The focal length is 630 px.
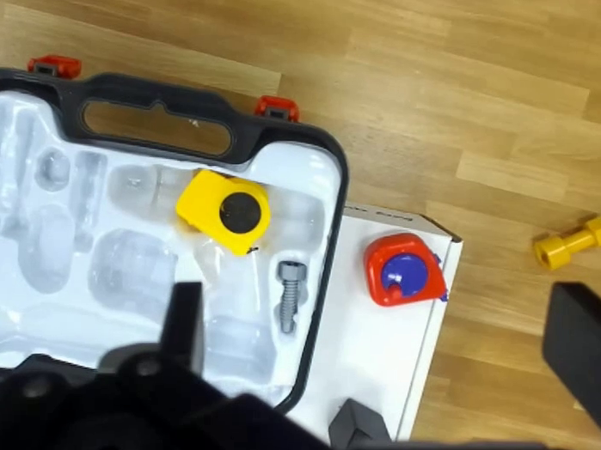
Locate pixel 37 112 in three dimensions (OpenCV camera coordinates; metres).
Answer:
(-0.186, -0.080, 0.435)

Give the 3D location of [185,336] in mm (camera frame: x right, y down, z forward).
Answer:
(-23, 23, 126)

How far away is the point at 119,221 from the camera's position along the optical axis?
17.54 inches

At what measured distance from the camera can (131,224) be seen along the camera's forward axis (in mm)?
446

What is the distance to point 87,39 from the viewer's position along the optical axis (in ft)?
1.869

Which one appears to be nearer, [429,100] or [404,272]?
[404,272]

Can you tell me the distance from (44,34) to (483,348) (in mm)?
523

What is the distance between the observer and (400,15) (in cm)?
58.6

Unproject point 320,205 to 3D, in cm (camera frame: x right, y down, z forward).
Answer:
(1.3, -1.4, 44.8)

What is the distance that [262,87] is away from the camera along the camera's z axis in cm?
58.9

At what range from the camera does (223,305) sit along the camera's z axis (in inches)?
19.36

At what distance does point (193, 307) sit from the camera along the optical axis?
140 mm

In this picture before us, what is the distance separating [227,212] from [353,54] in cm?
22.8

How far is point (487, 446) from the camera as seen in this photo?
3.90 inches

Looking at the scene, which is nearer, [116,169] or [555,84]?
[116,169]

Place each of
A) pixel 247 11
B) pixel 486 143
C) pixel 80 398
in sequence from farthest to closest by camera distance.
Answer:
1. pixel 486 143
2. pixel 247 11
3. pixel 80 398

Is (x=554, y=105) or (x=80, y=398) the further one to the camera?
(x=554, y=105)

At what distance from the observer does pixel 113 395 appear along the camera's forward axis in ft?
0.361

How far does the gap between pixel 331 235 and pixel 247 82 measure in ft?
0.676

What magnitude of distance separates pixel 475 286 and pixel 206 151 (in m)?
0.316

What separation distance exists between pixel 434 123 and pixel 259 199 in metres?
0.233

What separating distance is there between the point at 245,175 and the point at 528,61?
320mm

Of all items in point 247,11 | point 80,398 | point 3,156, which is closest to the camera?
point 80,398
